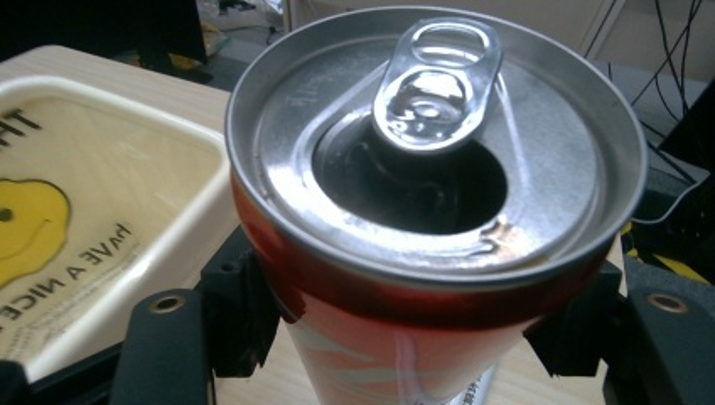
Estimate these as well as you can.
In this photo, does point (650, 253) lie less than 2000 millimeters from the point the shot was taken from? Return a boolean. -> True
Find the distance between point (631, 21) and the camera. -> 1212 millimeters
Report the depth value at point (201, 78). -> 1638 millimeters
